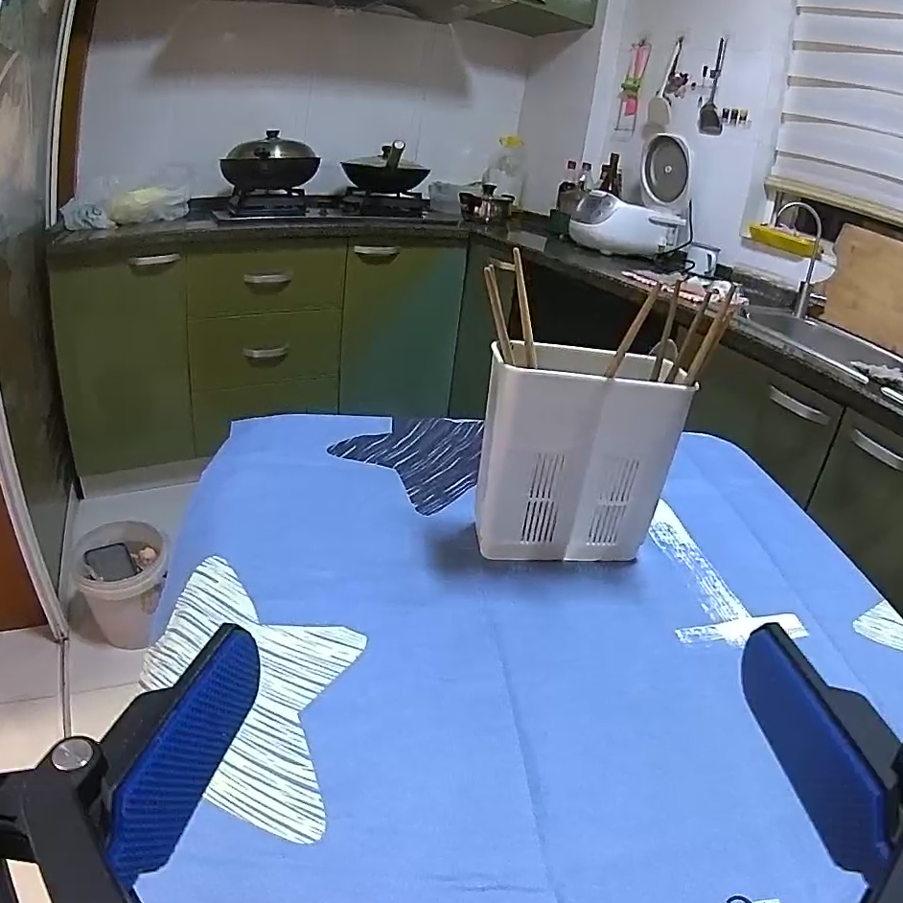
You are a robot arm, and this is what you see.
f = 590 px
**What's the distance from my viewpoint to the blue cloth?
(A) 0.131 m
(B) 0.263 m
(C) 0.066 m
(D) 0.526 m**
(B) 0.263 m

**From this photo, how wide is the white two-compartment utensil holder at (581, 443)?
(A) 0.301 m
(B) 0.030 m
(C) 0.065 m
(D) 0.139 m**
(D) 0.139 m

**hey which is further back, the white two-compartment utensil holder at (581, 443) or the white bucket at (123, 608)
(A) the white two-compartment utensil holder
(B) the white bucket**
(B) the white bucket

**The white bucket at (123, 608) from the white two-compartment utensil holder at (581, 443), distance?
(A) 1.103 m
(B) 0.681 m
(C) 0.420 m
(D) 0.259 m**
(A) 1.103 m

